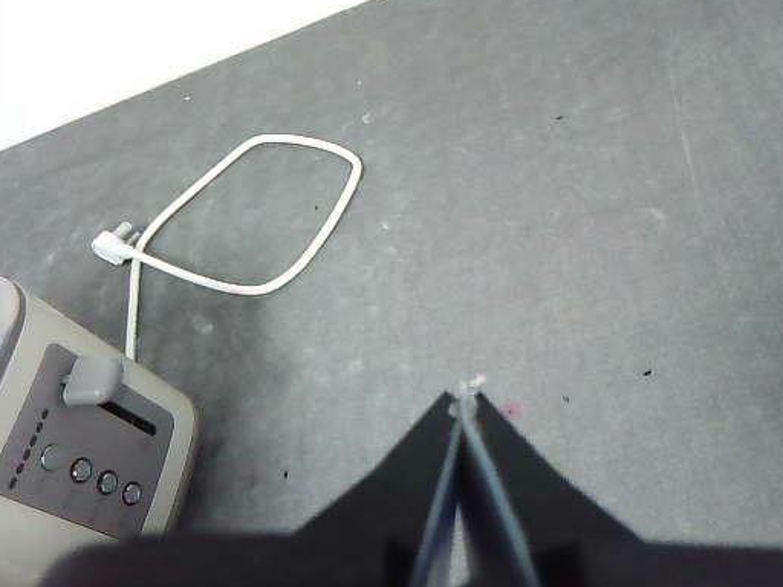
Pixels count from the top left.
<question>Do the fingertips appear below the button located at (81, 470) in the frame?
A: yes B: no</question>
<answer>B</answer>
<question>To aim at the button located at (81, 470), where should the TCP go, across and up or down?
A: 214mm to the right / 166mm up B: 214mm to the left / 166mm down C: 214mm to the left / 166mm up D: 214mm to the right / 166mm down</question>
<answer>B</answer>
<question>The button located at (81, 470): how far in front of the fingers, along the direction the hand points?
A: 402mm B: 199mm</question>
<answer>B</answer>
